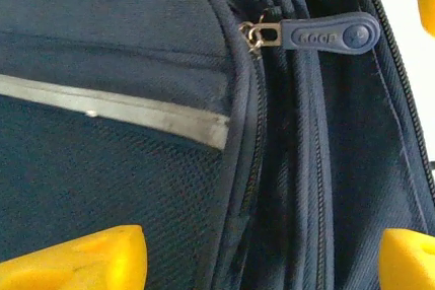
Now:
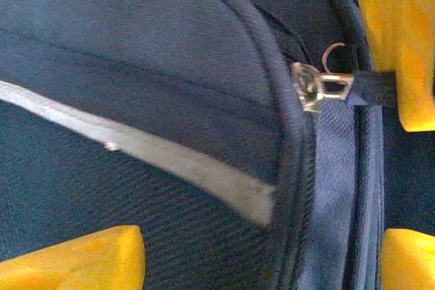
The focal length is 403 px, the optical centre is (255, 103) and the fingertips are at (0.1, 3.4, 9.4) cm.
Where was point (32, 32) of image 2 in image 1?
[15, 28]
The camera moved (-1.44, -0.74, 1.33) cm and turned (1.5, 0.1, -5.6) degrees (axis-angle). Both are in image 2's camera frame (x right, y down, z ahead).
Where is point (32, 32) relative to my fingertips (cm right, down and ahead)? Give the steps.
Match in image 1: (15, 28)
Lens distortion: too large to triangulate
Depth by eye ≈ 15.2 cm
Right of the camera = (x - centre x) * depth / focal length = (32 - 255) * 15.2 / 403 = -8.4 cm
Down from the camera = (y - centre y) * depth / focal length = (32 - 103) * 15.2 / 403 = -2.7 cm
From the fingertips = (right, down, depth) - fingertips = (-8.4, -2.7, 15.2) - (0.1, 3.4, 9.4) = (-8.5, -6.1, 5.8) cm
Between the fingers? no
